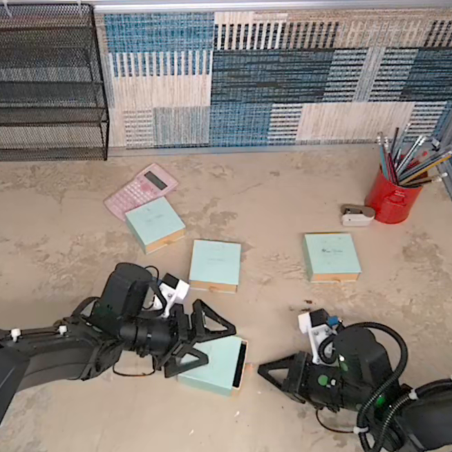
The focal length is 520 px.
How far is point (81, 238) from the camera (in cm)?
108.0
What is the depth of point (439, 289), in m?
0.998
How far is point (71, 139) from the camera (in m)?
1.239
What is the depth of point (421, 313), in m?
0.970
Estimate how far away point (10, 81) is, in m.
1.121
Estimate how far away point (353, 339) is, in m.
0.734
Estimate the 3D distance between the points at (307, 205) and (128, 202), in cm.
38.4
